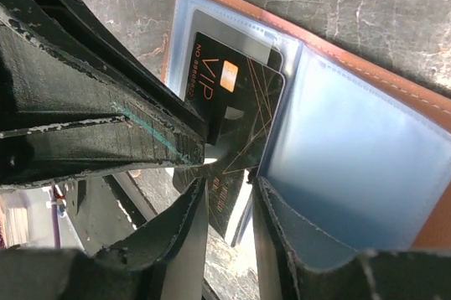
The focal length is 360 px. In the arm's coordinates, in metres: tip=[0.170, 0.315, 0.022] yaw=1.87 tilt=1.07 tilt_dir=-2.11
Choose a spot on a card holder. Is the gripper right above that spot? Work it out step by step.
Card holder: at (398, 183)
Spot straight below the gripper: (240, 182)
Offset right in the picture ~ 0.066 m
Offset up in the picture ~ 0.014 m
Picture right, in the arm's axes = (cos(yaw), sin(yaw)) = (cos(1.87), sin(1.87)) = (-0.295, 0.956)
Picture up, in the arm's axes = (-sin(yaw), cos(yaw)) = (-0.956, -0.295)
Move = offset right * picture right + offset up * picture up = 0.066 * (-0.295, 0.956) + 0.014 * (-0.956, -0.295) = (-0.033, 0.059) m
New position = tip + move = (0.170, 0.315) + (-0.033, 0.059) = (0.137, 0.374) m
Distance to move = sqrt((-0.033)**2 + 0.059**2) = 0.068 m
Lined up (within 0.02 m)? 0.068 >= 0.02, so no
